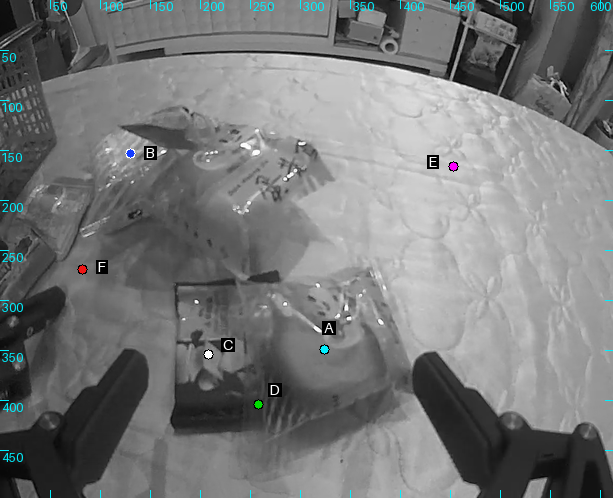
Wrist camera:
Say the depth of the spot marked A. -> 116 mm.
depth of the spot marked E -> Estimated at 240 mm.
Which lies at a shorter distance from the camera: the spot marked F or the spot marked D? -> The spot marked D is in front.
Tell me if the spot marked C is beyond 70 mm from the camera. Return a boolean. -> True
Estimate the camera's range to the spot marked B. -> Estimated at 167 mm.
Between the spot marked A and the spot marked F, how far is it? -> They're about 151 mm apart.
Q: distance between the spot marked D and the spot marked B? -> Somewhere around 158 mm.
